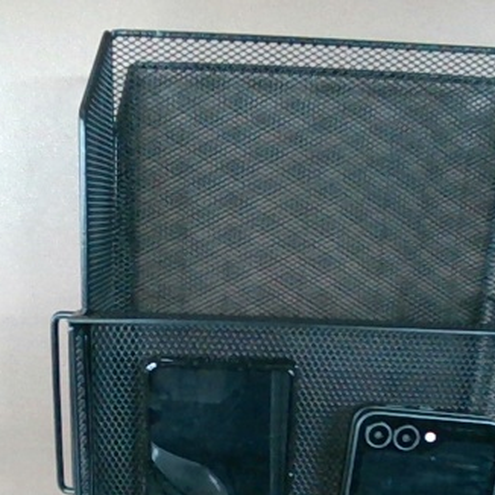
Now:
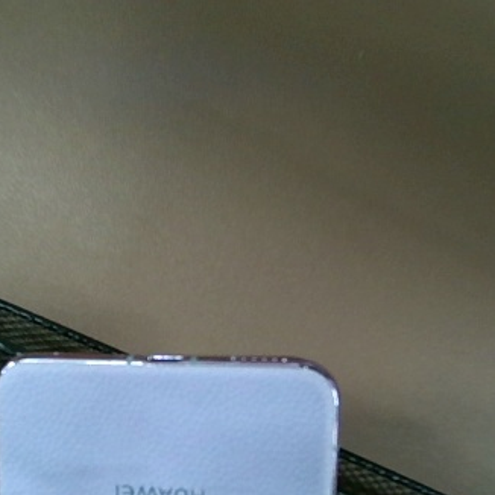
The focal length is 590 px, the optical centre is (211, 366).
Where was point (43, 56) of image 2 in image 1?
out of view
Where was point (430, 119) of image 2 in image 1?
out of view
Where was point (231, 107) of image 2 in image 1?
out of view
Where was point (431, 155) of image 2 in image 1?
out of view
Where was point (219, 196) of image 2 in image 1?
out of view
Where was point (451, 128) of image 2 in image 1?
out of view
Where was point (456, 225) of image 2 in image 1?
out of view
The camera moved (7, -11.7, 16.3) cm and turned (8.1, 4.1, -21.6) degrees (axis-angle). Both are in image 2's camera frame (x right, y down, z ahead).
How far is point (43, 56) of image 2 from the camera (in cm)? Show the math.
Same point in image 1: out of view, so can't triangulate
Depth by eye ≈ 21.1 cm
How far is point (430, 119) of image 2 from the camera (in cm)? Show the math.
Same point in image 1: out of view, so can't triangulate
Depth by eye ≈ 21.4 cm
